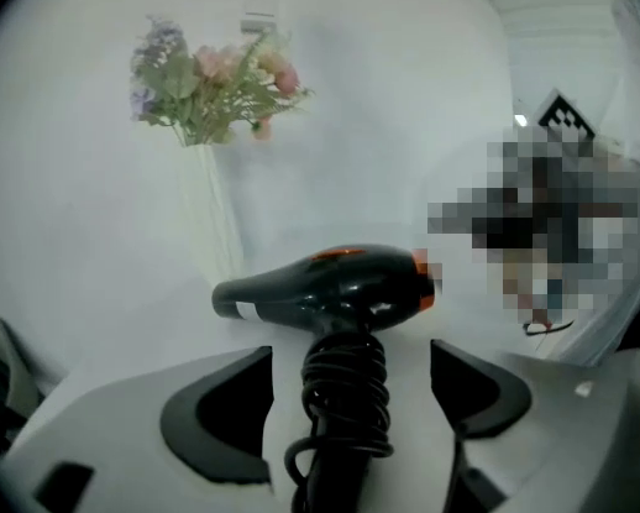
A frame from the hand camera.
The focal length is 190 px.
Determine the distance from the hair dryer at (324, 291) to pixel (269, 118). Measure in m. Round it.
About 0.30 m apart.
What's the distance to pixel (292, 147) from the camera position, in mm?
435 mm from the camera.
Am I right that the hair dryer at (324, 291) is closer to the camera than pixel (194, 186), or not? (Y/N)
Y.
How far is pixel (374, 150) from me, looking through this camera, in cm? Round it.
It's roughly 52 cm from the lens.
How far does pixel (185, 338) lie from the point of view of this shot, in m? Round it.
It's 0.21 m away.
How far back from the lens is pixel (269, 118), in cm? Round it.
Looks like 27 cm.
